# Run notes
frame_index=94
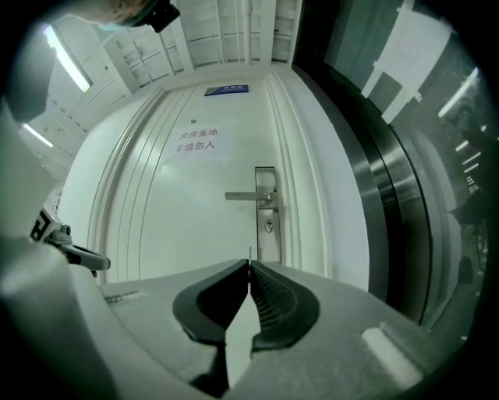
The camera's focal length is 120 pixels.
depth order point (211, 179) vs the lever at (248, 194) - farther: point (211, 179)
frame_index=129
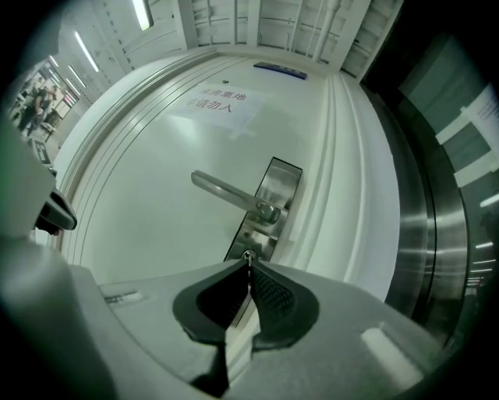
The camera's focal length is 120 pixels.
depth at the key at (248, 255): 7 inches
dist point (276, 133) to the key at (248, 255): 11 inches
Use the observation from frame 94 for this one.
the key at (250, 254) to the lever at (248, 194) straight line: 7 inches
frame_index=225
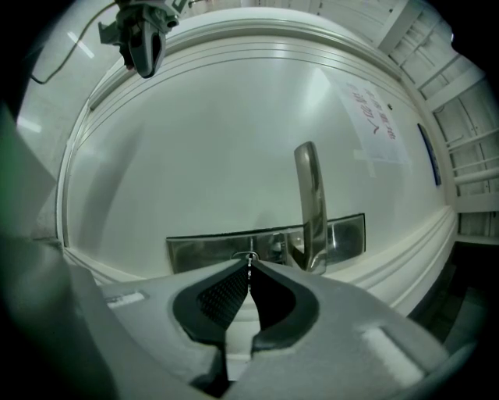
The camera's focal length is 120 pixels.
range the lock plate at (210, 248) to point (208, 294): 4 inches
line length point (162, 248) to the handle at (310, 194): 9 inches
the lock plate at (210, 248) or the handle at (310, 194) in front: the handle
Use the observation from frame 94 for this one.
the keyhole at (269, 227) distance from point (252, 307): 10 inches
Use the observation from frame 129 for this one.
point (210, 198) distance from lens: 8 inches
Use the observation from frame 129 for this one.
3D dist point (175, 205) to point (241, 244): 6 inches
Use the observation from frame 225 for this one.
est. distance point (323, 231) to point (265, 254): 3 inches
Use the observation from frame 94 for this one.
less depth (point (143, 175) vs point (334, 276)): point (334, 276)
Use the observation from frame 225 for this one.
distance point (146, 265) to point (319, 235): 11 inches
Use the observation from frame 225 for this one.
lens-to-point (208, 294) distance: 2 inches
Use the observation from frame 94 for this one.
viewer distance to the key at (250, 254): 13 inches
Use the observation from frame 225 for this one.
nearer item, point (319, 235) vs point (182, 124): point (319, 235)
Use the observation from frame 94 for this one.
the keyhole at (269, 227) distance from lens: 14 inches
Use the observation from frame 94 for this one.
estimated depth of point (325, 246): 11 inches
